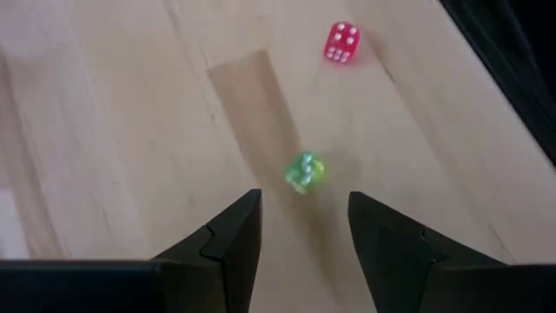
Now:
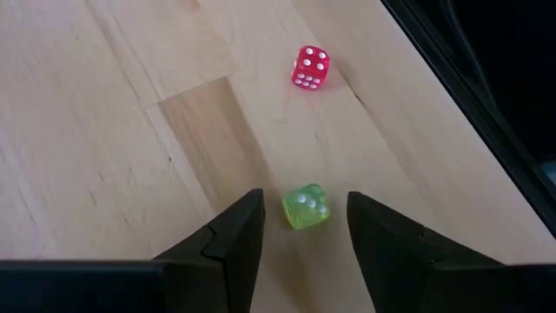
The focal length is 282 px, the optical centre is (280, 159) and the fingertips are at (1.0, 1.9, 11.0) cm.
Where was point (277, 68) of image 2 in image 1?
[312, 41]
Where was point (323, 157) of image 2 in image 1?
[347, 127]
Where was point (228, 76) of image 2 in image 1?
[267, 48]
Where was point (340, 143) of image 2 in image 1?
[365, 115]
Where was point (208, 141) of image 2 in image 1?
[245, 105]
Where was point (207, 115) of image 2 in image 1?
[247, 84]
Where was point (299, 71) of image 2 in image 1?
[330, 46]
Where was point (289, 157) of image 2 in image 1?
[316, 125]
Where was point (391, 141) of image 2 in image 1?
[417, 115]
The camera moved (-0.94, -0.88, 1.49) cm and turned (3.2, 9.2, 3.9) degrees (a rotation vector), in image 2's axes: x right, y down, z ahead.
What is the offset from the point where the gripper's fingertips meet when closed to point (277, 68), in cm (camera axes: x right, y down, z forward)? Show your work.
Match in image 1: (312, 41)
Lens distortion: small
Corrected for the turn = (312, 41) rotated by (-3.2, -9.2, -3.9) degrees = (259, 59)
Disparity in x = 259 − 277 = -18 px
Pixels from centre = 259 − 280 = -21 px
Depth = (focal length × move right − pixels from centre × move ahead) / disparity = (282 × (-0.94) − (-21) × 1.49) / (-18) = (-265.08 − (-31.29)) / (-18) = -233.79 / (-18) = 13.0 cm
Right of the camera = (x − centre x) × depth / focal length = (277 − 280) × 13.0 / 282 = -0.1 cm
Down from the camera = (y − centre y) × depth / focal length = (68 − 159) × 13.0 / 282 = -4.2 cm
Offset = (right, down, depth) − fingertips = (-0.1, -4.2, 13.0) − (1.0, 1.9, 11.0) = (-1.1, -6.1, 2.0) cm
Between the fingers? no
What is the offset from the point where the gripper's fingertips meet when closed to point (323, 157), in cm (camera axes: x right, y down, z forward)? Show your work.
Match in image 1: (347, 127)
Lens distortion: small
Corrected for the turn = (347, 127) rotated by (-3.2, -9.2, -3.9) degrees = (299, 141)
Disparity in x = 299 − 323 = -24 px
Pixels from centre = 299 − 280 = 19 px
Depth = (focal length × move right − pixels from centre × move ahead) / disparity = (282 × (-0.94) − 19 × 1.49) / (-24) = (-265.08 − 28.31) / (-24) = -293.39 / (-24) = 12.2 cm
Right of the camera = (x − centre x) × depth / focal length = (323 − 280) × 12.2 / 282 = 1.9 cm
Down from the camera = (y − centre y) × depth / focal length = (157 − 159) × 12.2 / 282 = -0.1 cm
Offset = (right, down, depth) − fingertips = (1.9, -0.1, 12.2) − (1.0, 1.9, 11.0) = (0.9, -2.0, 1.2) cm
Between the fingers? no
